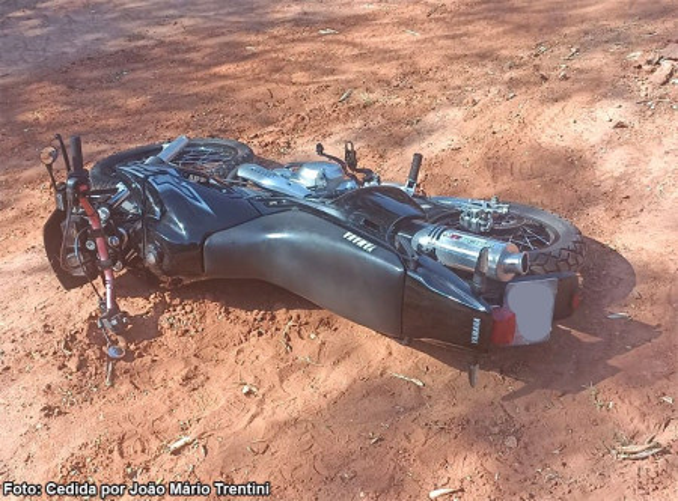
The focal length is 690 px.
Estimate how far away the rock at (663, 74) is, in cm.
643.4
